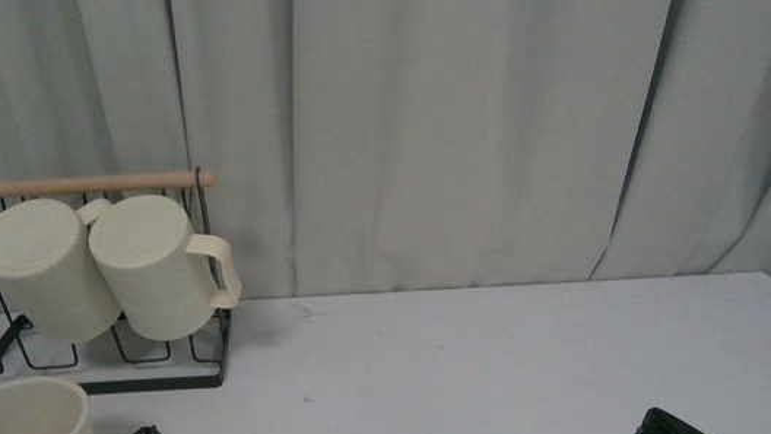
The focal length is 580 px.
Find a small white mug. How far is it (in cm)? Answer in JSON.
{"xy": [32, 249], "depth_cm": 40.7}
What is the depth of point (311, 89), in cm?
49.2
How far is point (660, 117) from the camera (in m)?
0.54
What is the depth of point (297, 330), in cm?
58.7
